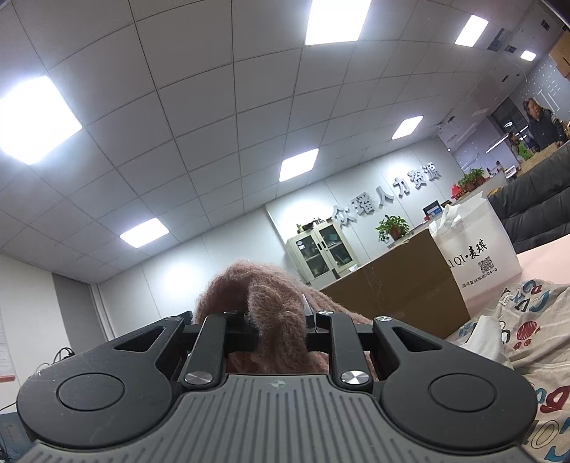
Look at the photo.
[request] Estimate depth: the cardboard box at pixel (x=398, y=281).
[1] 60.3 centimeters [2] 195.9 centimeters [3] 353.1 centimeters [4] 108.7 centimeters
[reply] [1]
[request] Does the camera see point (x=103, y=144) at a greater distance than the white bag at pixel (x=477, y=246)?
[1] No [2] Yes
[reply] [2]
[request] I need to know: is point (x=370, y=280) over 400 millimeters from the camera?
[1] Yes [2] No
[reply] [1]
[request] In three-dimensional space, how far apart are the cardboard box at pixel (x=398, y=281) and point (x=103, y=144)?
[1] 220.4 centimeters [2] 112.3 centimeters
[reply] [1]
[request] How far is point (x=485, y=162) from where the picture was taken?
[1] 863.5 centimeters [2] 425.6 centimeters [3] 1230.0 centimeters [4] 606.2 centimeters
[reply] [2]
